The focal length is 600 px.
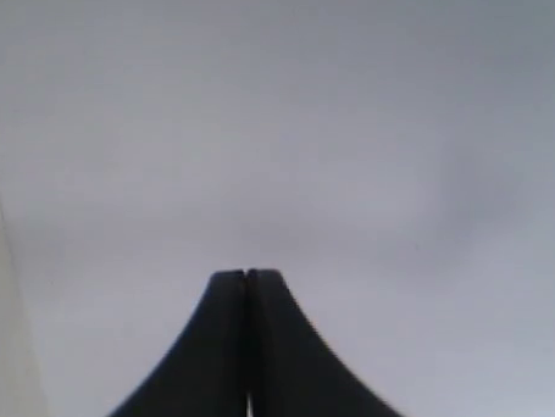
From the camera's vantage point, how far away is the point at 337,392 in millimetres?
78

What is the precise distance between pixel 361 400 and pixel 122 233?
0.520 metres

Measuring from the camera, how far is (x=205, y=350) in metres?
0.087

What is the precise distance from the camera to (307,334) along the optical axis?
91 mm

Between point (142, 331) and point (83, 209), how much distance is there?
14.5 cm

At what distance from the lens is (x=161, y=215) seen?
564 mm

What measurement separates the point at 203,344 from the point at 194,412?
1.6 centimetres

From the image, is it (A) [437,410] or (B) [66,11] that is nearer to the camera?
(B) [66,11]

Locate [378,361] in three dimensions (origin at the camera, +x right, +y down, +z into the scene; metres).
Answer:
(0.101, 0.152, 0.631)

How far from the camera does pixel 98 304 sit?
60.9 centimetres

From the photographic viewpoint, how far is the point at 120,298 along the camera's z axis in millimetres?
605

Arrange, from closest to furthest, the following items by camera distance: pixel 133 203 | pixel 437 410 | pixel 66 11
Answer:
pixel 66 11 → pixel 133 203 → pixel 437 410

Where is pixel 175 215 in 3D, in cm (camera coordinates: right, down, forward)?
(-9.7, 0.6, 56.4)

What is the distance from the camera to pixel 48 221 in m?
0.568

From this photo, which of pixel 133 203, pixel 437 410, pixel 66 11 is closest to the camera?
pixel 66 11

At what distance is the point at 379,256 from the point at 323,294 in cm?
6.7

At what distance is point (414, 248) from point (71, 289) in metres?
0.337

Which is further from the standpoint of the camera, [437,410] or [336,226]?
[437,410]

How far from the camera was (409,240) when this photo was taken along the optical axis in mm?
570

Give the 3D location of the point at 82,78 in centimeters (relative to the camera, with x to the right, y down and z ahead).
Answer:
(-17.0, -11.3, 50.7)

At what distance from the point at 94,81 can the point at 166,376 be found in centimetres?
46.9

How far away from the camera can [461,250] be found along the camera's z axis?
1.881ft
